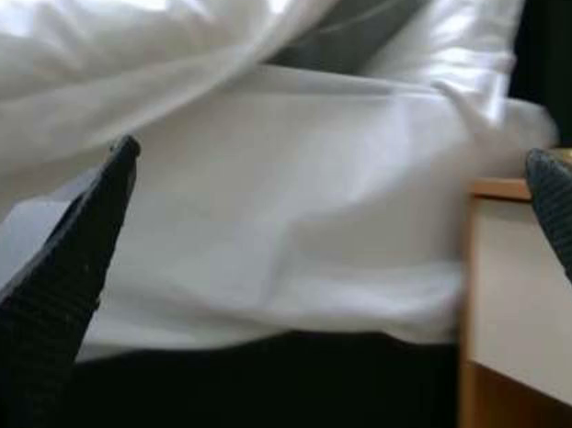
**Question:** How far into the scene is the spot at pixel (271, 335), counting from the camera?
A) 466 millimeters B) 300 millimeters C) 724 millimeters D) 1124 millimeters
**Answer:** A)

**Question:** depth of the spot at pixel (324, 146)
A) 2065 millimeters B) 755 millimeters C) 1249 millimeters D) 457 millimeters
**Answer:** D)

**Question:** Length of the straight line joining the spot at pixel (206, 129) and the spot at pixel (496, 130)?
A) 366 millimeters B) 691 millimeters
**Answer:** A)

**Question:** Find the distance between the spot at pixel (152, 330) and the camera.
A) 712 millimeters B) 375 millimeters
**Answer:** B)

